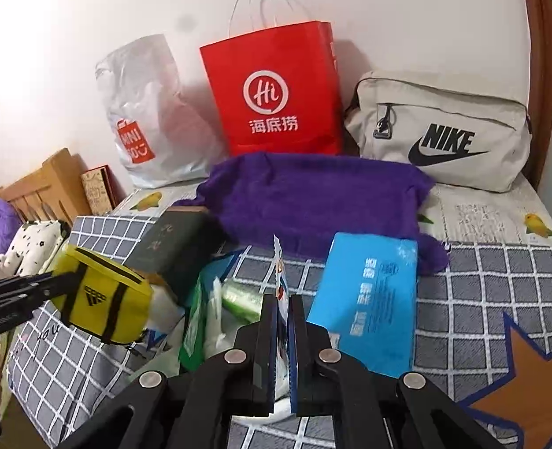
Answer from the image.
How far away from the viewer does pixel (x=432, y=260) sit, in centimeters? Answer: 27.2
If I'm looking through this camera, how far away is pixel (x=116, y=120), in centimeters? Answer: 46.3
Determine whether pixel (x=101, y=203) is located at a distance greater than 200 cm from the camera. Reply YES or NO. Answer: NO
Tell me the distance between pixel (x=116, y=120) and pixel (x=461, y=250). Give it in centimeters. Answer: 63.7
